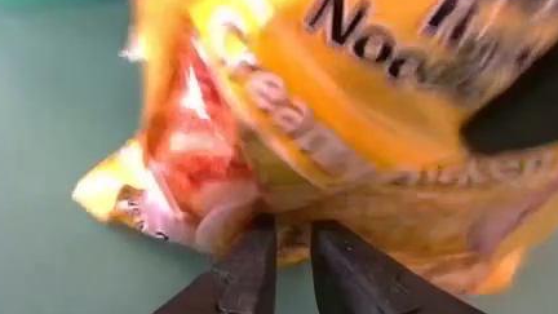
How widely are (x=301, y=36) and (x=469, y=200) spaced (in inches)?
2.25

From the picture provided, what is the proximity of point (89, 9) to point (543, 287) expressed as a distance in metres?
0.18

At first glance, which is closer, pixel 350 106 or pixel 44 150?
pixel 350 106

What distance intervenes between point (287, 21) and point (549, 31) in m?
0.04

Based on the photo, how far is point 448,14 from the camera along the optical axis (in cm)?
6.4

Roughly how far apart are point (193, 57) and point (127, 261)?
0.185 ft

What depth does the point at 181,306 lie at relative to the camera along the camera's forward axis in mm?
60

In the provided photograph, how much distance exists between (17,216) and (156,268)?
3.7cm

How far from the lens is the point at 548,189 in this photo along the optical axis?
9.9cm

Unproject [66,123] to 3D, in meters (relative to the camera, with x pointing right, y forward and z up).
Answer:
(-0.061, 0.116, 0.010)

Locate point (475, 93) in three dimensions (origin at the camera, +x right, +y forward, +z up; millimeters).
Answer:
(34, 75, 11)

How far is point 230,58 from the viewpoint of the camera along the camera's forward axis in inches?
2.91

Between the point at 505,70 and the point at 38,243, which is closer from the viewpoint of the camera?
the point at 505,70

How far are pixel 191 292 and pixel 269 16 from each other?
1.80 inches

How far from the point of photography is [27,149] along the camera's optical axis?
0.358 feet

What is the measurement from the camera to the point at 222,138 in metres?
0.09

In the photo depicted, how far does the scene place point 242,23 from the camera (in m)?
0.07

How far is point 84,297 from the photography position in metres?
0.10

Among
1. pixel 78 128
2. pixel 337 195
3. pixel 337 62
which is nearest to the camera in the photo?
pixel 337 62

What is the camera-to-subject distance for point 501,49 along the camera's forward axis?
0.07m

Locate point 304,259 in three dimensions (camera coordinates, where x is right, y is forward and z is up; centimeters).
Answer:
(0.7, 12.1, -2.9)

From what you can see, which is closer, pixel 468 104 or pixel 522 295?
pixel 468 104

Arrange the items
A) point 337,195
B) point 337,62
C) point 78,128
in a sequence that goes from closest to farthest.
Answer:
point 337,62, point 337,195, point 78,128
